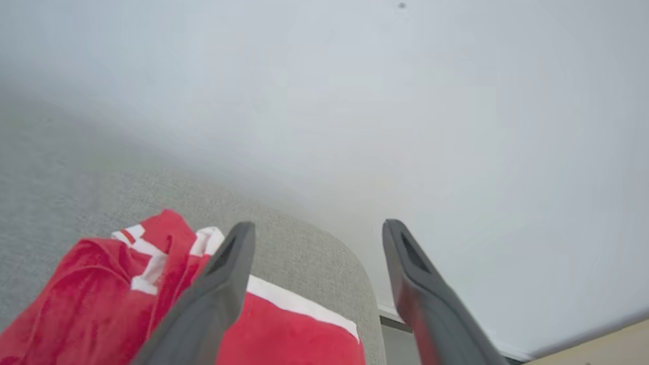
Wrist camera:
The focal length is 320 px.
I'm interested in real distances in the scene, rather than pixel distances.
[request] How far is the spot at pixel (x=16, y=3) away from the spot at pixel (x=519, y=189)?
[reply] 614 millimeters or so.
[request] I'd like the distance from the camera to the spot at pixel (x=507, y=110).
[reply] 378 millimeters from the camera.
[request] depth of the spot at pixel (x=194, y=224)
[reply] Close to 259 millimeters.
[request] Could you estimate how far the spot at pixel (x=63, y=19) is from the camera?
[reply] About 336 millimeters from the camera.
